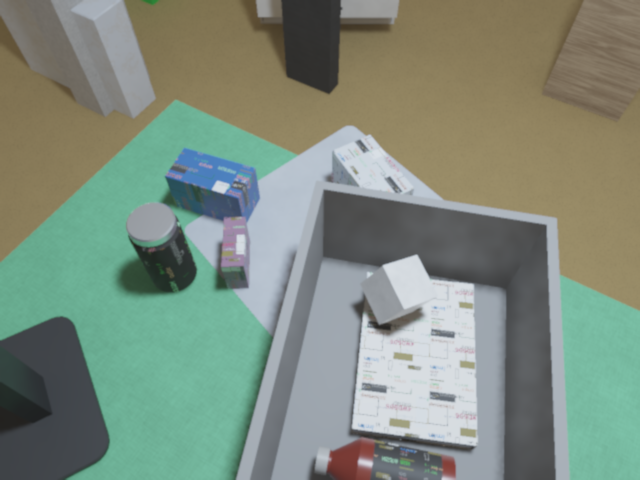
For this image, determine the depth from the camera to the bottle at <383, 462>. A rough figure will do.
around 585 mm
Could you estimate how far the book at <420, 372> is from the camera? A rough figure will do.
around 685 mm
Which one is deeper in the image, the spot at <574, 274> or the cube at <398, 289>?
the spot at <574, 274>
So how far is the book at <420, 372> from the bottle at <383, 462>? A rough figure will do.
around 139 mm
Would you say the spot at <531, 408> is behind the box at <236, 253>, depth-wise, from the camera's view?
no
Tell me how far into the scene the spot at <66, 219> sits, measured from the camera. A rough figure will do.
around 853 mm
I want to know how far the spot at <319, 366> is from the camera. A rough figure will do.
around 714 mm
